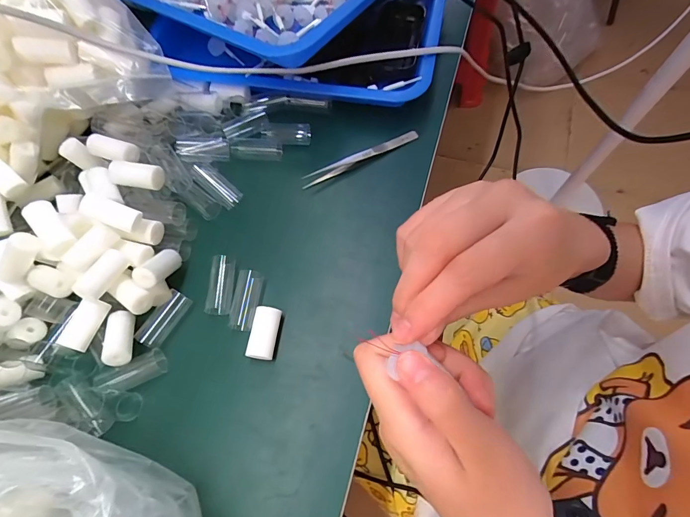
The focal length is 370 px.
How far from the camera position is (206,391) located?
301mm

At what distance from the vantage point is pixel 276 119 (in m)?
0.394

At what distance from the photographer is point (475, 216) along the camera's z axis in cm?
16.9

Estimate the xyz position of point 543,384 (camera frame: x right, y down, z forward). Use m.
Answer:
(0.220, 0.140, 0.415)

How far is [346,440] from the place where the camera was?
281mm

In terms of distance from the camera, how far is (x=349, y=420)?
0.285m

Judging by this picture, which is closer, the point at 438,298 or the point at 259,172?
the point at 438,298

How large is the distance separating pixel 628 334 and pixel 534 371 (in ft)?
0.377

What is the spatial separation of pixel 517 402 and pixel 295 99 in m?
0.406

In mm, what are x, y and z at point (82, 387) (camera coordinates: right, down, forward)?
(-211, 104, 300)

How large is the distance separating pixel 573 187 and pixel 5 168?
121.5 centimetres

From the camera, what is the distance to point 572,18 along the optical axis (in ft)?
4.186

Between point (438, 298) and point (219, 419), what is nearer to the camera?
point (438, 298)

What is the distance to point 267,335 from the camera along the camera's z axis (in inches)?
11.76

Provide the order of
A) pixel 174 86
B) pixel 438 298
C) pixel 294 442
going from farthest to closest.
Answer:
pixel 174 86 > pixel 294 442 > pixel 438 298

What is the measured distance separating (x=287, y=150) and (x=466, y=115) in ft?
4.131

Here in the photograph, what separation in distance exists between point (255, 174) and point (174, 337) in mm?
172

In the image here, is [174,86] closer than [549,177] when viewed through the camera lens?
Yes

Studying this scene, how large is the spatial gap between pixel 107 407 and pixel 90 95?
0.878 feet

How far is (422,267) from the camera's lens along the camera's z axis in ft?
0.548

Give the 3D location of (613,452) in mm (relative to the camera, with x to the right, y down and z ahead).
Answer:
(208, 150, 289)

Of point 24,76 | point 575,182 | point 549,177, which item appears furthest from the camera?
point 549,177

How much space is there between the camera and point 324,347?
30.9cm
